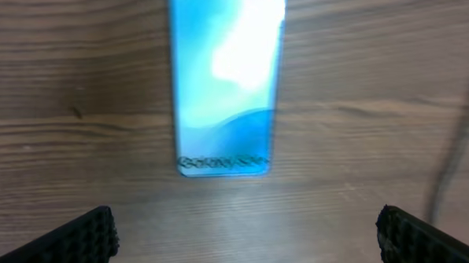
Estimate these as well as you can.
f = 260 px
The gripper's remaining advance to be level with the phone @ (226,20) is 12 centimetres.
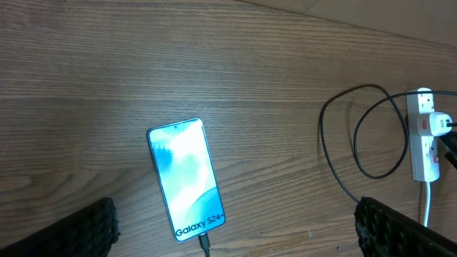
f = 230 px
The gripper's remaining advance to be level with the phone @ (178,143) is 20 centimetres.
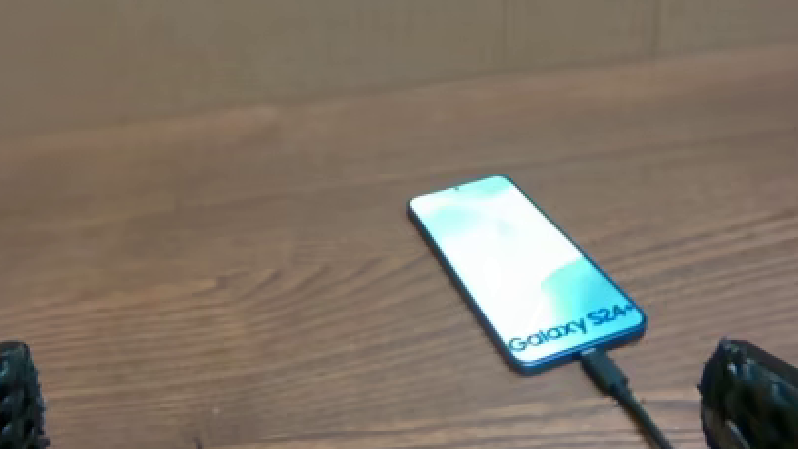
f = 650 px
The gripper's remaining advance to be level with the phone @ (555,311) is 19 centimetres.
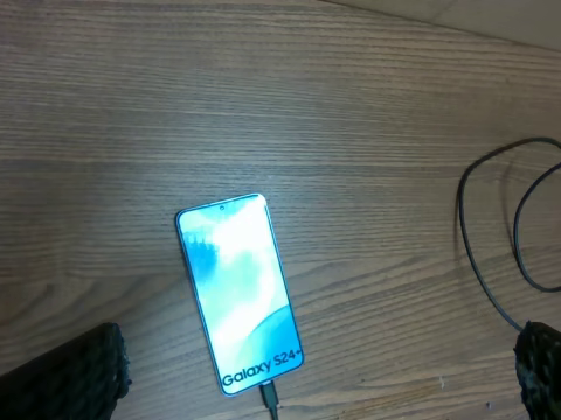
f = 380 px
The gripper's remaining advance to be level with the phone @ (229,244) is 20 centimetres.
